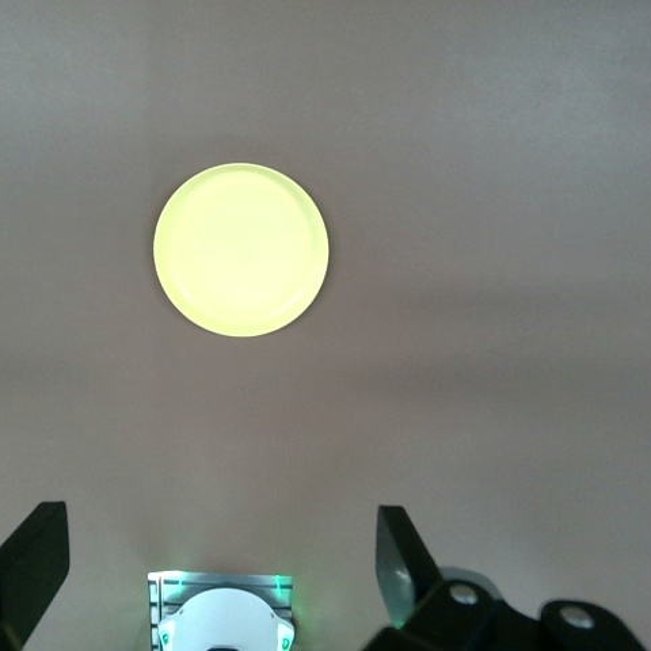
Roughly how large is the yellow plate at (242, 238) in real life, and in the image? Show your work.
True size ≈ 18.4 cm
Edges: (153, 249), (327, 249)
Size in pixels = 327 − 153 = 174 px
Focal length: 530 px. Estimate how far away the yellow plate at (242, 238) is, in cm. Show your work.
Distance from the camera = focal length × true size ÷ size in pixels = 530 × 18.4 ÷ 174 = 56.0 cm
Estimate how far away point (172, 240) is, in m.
0.560
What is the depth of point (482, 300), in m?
0.585
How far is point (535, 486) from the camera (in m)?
0.658
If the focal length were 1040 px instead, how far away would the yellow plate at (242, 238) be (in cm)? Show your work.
Distance from the camera = focal length × true size ÷ size in pixels = 1040 × 18.4 ÷ 174 = 110.0 cm
